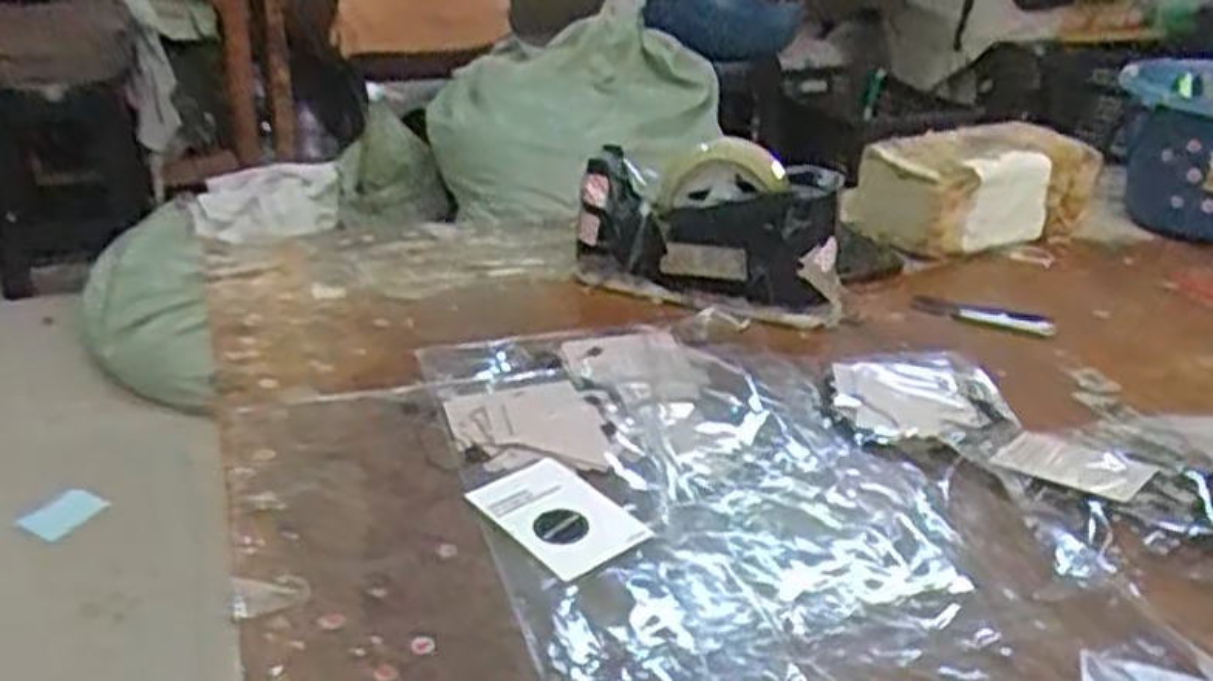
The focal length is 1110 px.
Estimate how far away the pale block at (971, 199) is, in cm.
101.3
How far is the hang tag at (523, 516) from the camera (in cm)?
61.2
